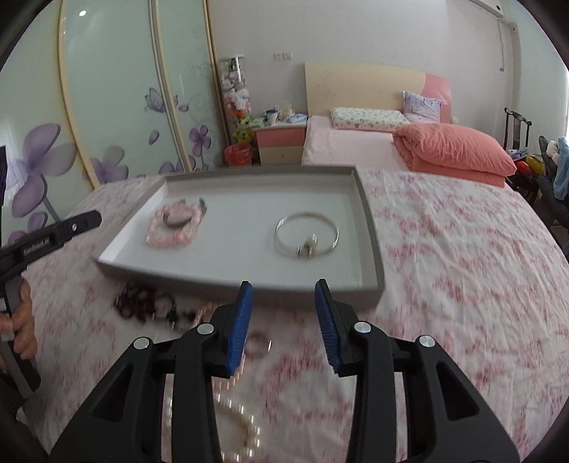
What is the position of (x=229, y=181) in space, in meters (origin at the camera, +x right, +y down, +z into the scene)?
(-0.088, -0.081, 0.340)

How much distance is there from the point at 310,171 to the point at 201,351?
289mm

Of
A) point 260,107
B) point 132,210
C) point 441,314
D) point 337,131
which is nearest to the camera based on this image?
point 441,314

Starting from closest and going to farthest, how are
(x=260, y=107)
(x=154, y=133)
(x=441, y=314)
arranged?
(x=441, y=314) → (x=154, y=133) → (x=260, y=107)

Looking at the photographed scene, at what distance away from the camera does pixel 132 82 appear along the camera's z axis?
0.862 m

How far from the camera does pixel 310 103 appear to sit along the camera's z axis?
5.974ft

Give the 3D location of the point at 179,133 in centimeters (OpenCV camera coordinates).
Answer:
(-78.2, -73.1, 139.4)

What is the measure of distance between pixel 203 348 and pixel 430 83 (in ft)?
8.114

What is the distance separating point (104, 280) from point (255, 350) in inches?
9.02

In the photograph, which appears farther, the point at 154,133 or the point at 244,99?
the point at 244,99

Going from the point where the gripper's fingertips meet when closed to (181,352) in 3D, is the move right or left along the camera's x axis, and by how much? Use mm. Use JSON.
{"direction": "left", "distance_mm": 36}

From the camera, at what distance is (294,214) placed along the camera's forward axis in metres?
0.270

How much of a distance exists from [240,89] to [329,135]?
1001 mm

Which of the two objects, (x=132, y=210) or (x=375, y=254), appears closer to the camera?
(x=375, y=254)

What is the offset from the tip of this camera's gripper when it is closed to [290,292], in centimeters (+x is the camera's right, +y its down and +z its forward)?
(0.3, 0.8, 2.4)

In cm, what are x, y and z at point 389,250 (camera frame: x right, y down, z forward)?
(11.2, 2.1, 21.5)

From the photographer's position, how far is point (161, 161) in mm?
1298

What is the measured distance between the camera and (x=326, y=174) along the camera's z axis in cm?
31.0

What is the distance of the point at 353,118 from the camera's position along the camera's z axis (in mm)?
1503

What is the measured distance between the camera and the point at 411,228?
236 mm

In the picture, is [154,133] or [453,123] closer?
[154,133]

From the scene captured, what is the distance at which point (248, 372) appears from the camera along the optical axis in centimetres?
13.7

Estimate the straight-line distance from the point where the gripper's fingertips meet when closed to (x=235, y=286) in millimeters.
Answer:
47

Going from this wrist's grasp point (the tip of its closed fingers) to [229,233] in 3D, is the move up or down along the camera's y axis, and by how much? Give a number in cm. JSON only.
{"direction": "up", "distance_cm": 3.4}

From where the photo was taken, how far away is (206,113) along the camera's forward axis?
5.706 ft

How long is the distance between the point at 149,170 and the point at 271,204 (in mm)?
1283

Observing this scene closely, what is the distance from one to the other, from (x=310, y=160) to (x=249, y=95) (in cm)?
134.3
